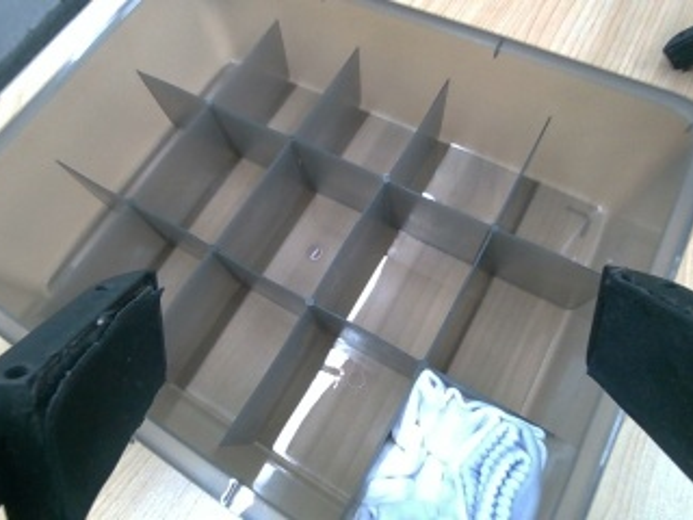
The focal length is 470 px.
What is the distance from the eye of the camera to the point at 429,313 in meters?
0.26

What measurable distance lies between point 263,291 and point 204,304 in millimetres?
32

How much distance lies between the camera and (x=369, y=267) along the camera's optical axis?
0.27 metres

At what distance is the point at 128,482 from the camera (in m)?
0.24

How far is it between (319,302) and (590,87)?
6.36 inches

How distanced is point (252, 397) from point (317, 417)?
0.05 m

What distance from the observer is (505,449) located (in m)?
0.18

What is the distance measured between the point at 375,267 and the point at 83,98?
19.3 cm

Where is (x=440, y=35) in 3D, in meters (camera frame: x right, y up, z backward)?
(0.048, 0.114, -0.240)

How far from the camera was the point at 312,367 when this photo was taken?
0.25 metres

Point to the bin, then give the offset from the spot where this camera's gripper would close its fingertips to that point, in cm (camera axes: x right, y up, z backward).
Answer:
(626, 120), offset (12.6, 7.2, -11.2)

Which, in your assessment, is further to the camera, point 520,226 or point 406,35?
point 520,226

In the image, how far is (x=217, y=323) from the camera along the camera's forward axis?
0.27 metres

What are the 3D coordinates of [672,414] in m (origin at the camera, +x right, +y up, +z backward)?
(0.053, -0.025, -0.079)

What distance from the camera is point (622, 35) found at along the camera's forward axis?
321 mm

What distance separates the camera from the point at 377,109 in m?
0.31

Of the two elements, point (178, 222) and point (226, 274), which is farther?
point (178, 222)

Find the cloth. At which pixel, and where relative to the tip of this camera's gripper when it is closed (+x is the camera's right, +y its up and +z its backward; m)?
[458,449], offset (0.038, -0.067, -0.072)

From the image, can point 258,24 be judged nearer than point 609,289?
No
